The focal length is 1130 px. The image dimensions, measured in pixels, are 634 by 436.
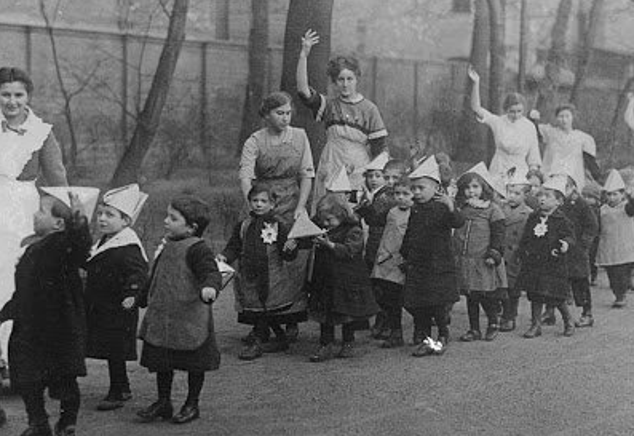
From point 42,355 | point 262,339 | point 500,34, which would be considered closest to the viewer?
point 42,355

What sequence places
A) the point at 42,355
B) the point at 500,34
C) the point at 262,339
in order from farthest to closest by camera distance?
the point at 500,34
the point at 262,339
the point at 42,355

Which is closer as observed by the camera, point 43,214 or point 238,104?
point 43,214

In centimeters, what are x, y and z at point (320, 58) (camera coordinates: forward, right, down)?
(618, 2, -87)

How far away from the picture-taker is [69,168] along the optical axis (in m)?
5.10

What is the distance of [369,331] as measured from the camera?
6.61 meters

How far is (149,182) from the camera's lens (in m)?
5.83

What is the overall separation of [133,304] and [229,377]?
82 centimetres

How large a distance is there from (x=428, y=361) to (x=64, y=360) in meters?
2.23

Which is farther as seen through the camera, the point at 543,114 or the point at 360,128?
the point at 543,114

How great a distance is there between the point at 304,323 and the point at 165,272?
2075 mm

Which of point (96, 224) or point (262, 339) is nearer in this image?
point (96, 224)

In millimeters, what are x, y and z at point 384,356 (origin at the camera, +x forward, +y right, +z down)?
(5939, 351, 727)

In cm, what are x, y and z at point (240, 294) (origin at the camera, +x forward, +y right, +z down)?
(610, -41, 41)

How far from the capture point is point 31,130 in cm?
465

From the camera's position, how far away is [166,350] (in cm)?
470

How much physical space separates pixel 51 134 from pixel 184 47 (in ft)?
5.53

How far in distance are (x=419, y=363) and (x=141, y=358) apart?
66.3 inches

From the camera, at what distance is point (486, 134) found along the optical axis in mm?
7573

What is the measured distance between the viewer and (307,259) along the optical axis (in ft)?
20.2

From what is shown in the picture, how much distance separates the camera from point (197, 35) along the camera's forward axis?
629 cm

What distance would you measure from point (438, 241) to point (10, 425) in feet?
8.96

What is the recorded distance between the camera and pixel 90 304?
15.9ft
